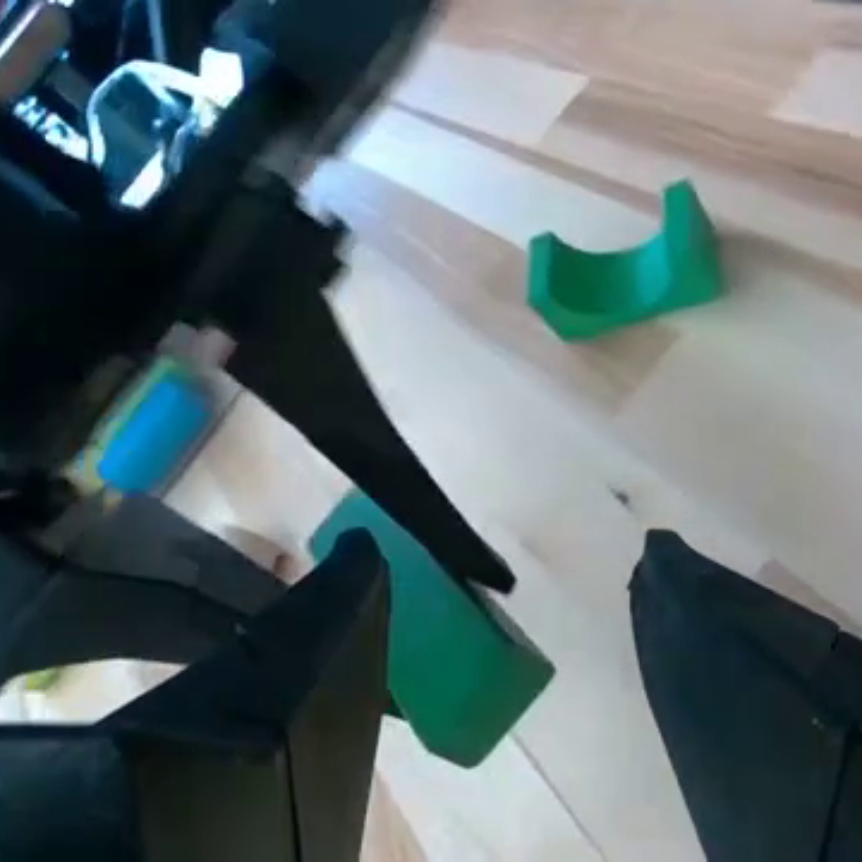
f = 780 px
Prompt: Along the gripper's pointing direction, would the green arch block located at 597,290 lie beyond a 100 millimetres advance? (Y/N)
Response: Y

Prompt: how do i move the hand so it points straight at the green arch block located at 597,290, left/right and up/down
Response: Translate 47 millimetres to the right and 10 millimetres up.

